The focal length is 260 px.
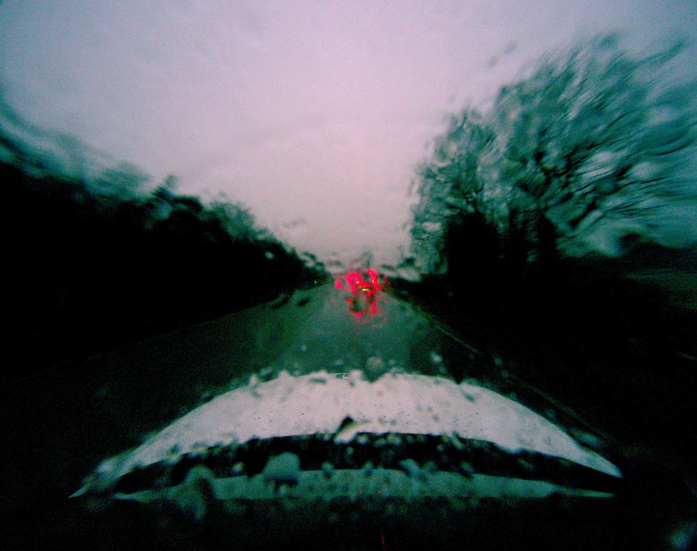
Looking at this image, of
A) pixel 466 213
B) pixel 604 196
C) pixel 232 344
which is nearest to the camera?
pixel 232 344

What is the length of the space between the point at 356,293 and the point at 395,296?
3057 mm

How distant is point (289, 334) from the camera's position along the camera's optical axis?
22.8ft

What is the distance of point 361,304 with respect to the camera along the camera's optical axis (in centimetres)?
1875

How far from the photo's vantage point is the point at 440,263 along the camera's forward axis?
87.5 ft

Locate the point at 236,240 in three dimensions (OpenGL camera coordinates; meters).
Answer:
(-10.85, 3.05, -24.16)

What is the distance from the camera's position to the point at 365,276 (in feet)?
62.2

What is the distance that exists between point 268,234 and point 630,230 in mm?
32759

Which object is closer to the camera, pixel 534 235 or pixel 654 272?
pixel 654 272

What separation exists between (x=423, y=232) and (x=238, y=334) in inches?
884

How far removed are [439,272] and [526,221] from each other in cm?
812

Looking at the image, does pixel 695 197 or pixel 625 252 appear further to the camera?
pixel 695 197

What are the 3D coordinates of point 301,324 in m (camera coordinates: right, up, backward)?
(-1.66, -1.59, -8.39)

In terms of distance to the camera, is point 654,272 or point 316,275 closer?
point 654,272

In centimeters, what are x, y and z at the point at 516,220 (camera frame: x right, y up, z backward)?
(1303, 420, -2085)

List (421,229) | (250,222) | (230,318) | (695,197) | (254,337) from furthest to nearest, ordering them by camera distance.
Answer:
1. (421,229)
2. (250,222)
3. (695,197)
4. (230,318)
5. (254,337)

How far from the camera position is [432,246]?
2905cm

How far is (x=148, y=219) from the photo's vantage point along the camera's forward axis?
1363 cm

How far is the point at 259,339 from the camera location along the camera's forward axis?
6456 mm

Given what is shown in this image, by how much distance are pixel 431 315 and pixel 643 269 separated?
850 centimetres

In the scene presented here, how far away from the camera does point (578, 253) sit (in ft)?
39.5

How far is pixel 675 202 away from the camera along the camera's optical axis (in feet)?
44.7

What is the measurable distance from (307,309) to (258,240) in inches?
702
